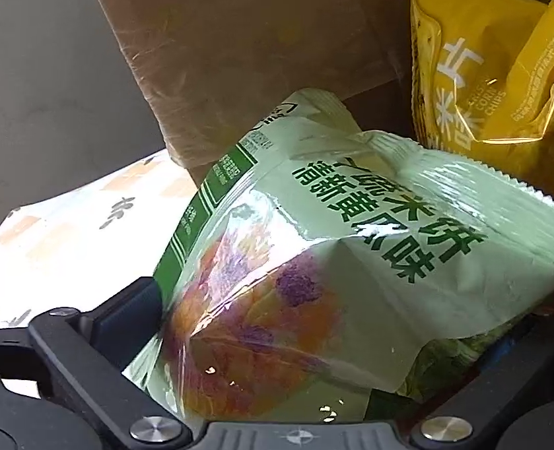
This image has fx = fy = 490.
Work out whether pixel x=208, y=38 or pixel x=125, y=408 is the more distant one.
Answer:
Pixel x=208, y=38 is the farther one.
Can you tell how far pixel x=508, y=336 is from the camera?
Answer:
Its depth is about 3.6 inches.
How far away from the viewer does pixel x=208, y=25 sit?
Answer:
It's 8.9 inches away.
